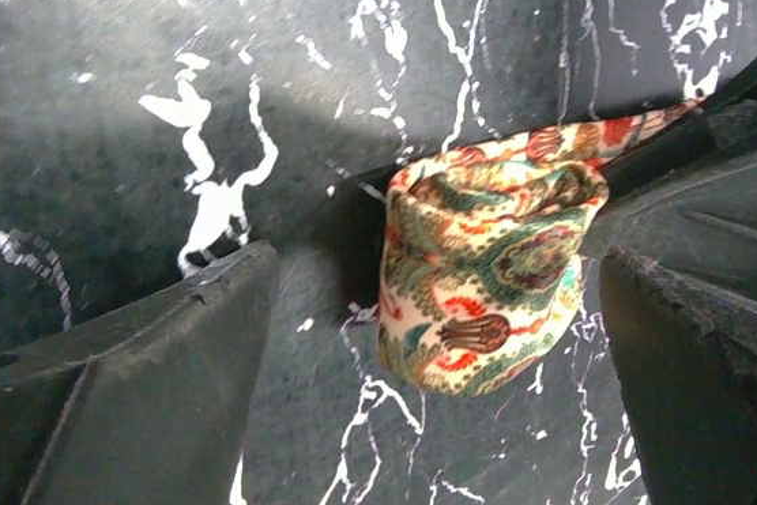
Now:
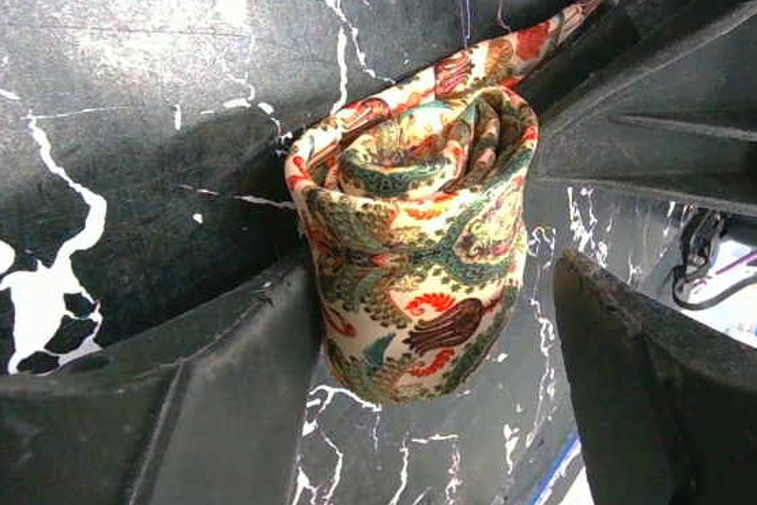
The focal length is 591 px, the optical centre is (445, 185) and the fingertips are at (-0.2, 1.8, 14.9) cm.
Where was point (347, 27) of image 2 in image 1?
[471, 80]
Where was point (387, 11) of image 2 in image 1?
[503, 77]
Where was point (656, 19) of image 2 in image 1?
[733, 133]
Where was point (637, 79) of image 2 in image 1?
[710, 180]
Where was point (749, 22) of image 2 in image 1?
out of view
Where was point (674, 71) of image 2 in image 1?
[745, 180]
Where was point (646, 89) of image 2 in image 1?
[717, 192]
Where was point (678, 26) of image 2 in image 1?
[753, 141]
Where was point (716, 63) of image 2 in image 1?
out of view
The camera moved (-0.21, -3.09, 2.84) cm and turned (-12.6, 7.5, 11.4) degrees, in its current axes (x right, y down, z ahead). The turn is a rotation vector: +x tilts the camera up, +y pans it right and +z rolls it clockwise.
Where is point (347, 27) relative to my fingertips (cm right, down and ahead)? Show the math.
Match in image 1: (471, 80)
Lens distortion: small
Corrected for the turn = (471, 80) rotated by (12.6, -7.5, -11.4) degrees = (356, -58)
Shift in y = -58 - 27 = -85 px
Pixels from centre = -58 - 185 = -243 px
Depth = (focal length * move down - pixels from centre * move ahead) / shift = (591 * (-3.09) - (-243) * 2.84) / (-85) = (-1826.19 - (-690.12)) / (-85) = -1136.07 / (-85) = 13.4 cm
Right of the camera = (x - centre x) * depth / focal length = (347 - 445) * 13.4 / 591 = -2.2 cm
Down from the camera = (y - centre y) * depth / focal length = (27 - 185) * 13.4 / 591 = -3.6 cm
From the fingertips = (right, down, depth) - fingertips = (-2.2, -3.6, 13.4) - (-0.2, 1.8, 14.9) = (-2.0, -5.4, -1.5) cm
Between the fingers? no
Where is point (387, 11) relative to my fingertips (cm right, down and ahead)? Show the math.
Match in image 1: (503, 77)
Lens distortion: small
Corrected for the turn = (503, 77) rotated by (12.6, -7.5, -11.4) degrees = (389, -67)
Shift in y = -67 - 11 = -78 px
Pixels from centre = -67 - 185 = -252 px
Depth = (focal length * move down - pixels from centre * move ahead) / shift = (591 * (-3.09) - (-252) * 2.84) / (-78) = (-1826.19 - (-715.68)) / (-78) = -1110.51 / (-78) = 14.2 cm
Right of the camera = (x - centre x) * depth / focal length = (387 - 445) * 14.2 / 591 = -1.4 cm
Down from the camera = (y - centre y) * depth / focal length = (11 - 185) * 14.2 / 591 = -4.2 cm
From the fingertips = (right, down, depth) - fingertips = (-1.4, -4.2, 14.2) - (-0.2, 1.8, 14.9) = (-1.2, -6.0, -0.7) cm
Between the fingers? no
